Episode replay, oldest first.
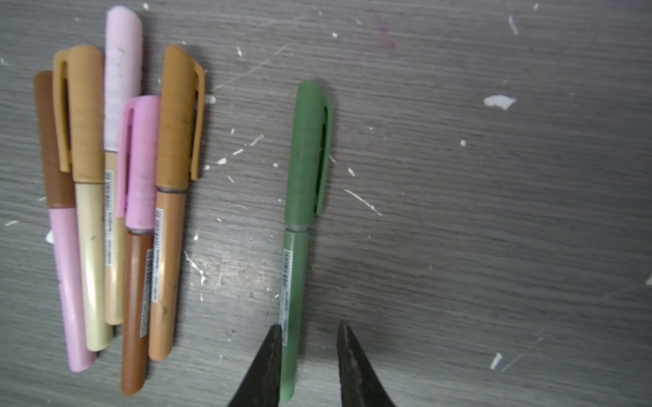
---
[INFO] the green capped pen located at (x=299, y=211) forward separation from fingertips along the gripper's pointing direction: 27 millimetres
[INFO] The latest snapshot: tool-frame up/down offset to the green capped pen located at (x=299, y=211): 40 millimetres up
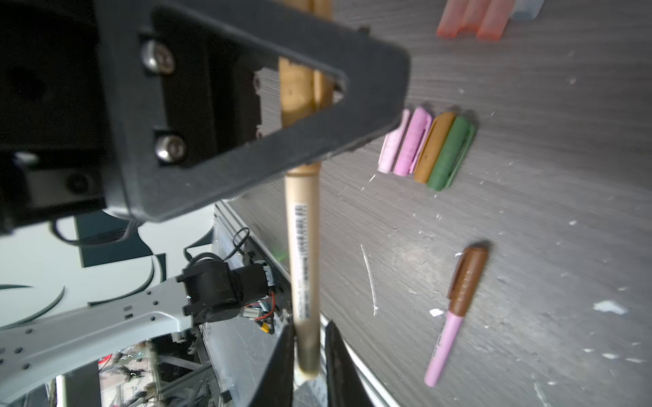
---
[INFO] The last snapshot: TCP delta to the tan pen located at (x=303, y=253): 2 millimetres to the left / 36 millimetres up / 4 millimetres forward
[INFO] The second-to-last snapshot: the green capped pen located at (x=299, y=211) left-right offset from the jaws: 4 millimetres to the left
